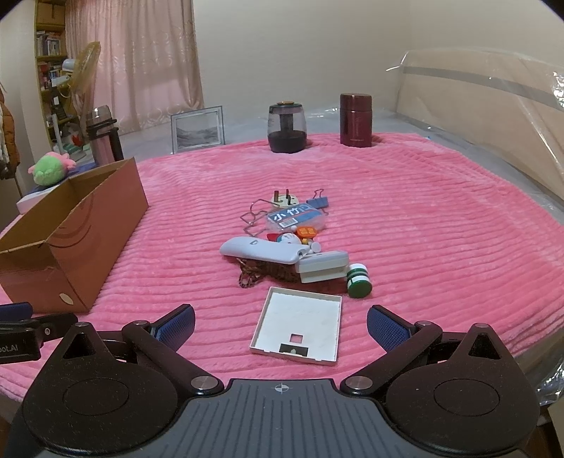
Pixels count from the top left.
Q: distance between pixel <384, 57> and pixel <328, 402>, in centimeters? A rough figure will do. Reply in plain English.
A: Going straight from pixel <384, 57> to pixel <328, 402> covers 183 centimeters.
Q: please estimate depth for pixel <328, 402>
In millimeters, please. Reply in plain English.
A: The estimated depth of pixel <328, 402> from the camera is 51 millimeters.
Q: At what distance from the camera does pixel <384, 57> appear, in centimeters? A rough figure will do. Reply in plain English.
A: From the viewpoint of this photo, pixel <384, 57> is 126 centimeters away.
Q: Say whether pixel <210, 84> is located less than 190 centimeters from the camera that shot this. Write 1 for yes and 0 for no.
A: 1
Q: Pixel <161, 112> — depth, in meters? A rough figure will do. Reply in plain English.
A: Pixel <161, 112> has a depth from the camera of 1.95 meters.
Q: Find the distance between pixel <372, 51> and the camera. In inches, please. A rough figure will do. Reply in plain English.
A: Pixel <372, 51> is at a depth of 49 inches.
